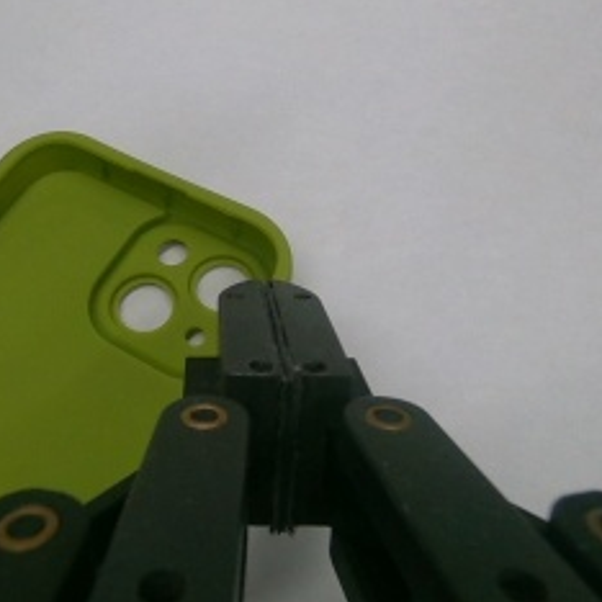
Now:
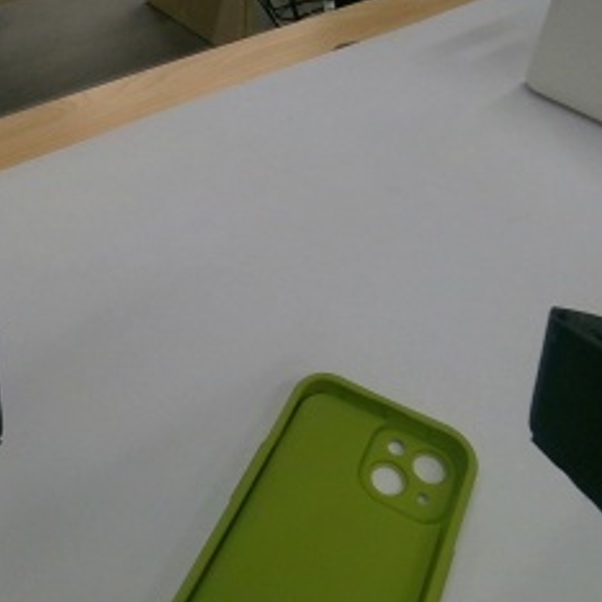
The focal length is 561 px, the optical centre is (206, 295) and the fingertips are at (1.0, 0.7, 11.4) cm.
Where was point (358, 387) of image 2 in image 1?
[120, 154]
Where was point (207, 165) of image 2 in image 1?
out of view
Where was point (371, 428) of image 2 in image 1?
[136, 223]
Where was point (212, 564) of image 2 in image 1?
out of view
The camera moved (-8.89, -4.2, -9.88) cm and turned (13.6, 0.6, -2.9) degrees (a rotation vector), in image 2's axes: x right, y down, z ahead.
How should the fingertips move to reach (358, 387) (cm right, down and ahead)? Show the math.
Match in image 1: (120, 154)
Lens distortion: small
With the camera's turn undone = (120, 154) rotated by (-13.6, -0.6, 2.9) degrees = (120, 286)
Disparity in x = 120 - 358 = -238 px
Pixels from centre = 120 - 206 = -86 px
Depth = (focal length * move right - pixels from centre * move ahead) / disparity = (561 * (-8.89) - (-86) * (-9.88)) / (-238) = (-4987.29 - 849.68) / (-238) = -5836.97 / (-238) = 24.5 cm
Right of the camera = (x - centre x) * depth / focal length = (358 - 206) * 24.5 / 561 = 6.6 cm
Down from the camera = (y - centre y) * depth / focal length = (387 - 295) * 24.5 / 561 = 4.0 cm
Offset = (right, down, depth) - fingertips = (6.6, 4.0, 24.5) - (1.0, 0.7, 11.4) = (5.6, 3.3, 13.1) cm
Between the fingers? no
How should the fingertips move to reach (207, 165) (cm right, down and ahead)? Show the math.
Match in image 1: out of view, so can't triangulate
Estimated depth ~ 36.5 cm
Right of the camera = (x - centre x) * depth / focal length = (207 - 206) * 36.5 / 561 = 0.1 cm
Down from the camera = (y - centre y) * depth / focal length = (165 - 295) * 36.5 / 561 = -8.5 cm
Offset = (right, down, depth) - fingertips = (0.1, -8.5, 36.5) - (1.0, 0.7, 11.4) = (-0.9, -9.2, 25.1) cm
Between the fingers? no
